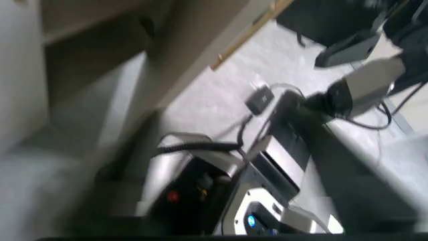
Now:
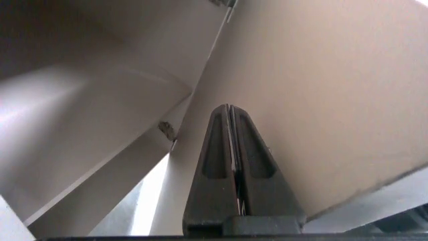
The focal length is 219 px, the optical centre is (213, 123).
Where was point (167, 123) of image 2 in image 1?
[152, 16]
